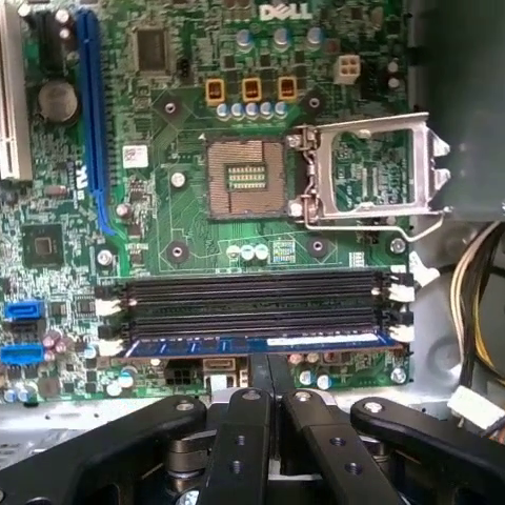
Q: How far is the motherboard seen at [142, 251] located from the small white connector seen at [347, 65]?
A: 14 cm.
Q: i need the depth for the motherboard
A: 22 cm.
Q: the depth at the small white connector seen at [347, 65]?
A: 20 cm.
